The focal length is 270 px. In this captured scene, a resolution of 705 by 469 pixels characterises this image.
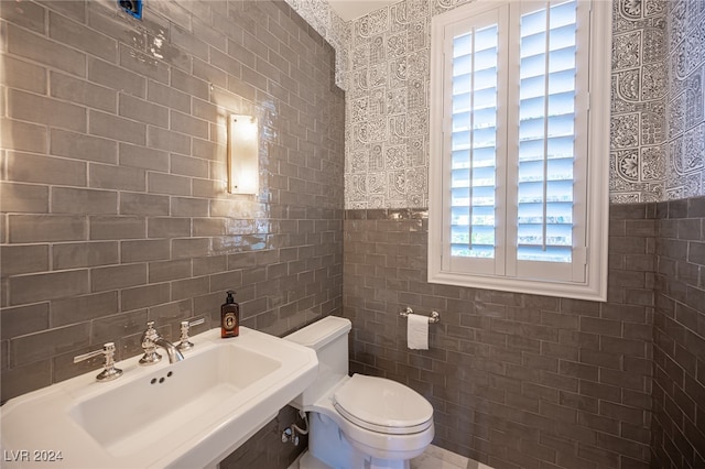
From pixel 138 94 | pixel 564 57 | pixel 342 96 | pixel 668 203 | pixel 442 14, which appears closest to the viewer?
pixel 138 94

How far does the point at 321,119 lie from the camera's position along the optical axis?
1854 mm

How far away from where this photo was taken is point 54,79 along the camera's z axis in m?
0.78

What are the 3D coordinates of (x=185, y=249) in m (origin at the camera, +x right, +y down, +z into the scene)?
(-0.68, 0.06, 1.12)

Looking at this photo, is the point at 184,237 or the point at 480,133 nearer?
the point at 184,237

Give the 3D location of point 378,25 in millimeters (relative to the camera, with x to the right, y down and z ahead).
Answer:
(182, -1465, 1917)

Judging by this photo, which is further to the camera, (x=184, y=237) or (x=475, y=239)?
(x=475, y=239)

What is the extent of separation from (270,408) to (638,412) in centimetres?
177

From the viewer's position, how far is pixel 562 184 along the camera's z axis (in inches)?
56.3

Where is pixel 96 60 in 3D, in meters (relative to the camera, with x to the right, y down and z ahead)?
(-0.80, -0.55, 0.86)

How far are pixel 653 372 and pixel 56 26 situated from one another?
266cm

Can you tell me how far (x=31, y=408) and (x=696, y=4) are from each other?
2542 mm

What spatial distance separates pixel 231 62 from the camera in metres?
1.28

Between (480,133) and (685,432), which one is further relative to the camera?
(480,133)

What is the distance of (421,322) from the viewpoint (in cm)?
177

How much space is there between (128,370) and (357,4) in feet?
7.76

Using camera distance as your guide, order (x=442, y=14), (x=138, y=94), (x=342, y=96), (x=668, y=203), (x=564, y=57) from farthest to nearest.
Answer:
(x=342, y=96)
(x=442, y=14)
(x=564, y=57)
(x=668, y=203)
(x=138, y=94)

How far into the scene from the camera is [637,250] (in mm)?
1323

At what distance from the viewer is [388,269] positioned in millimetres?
1957

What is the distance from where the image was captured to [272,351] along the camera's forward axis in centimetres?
106

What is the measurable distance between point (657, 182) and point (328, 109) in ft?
6.00

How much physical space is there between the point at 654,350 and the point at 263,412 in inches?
69.8

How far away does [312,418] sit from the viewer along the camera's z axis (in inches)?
65.2
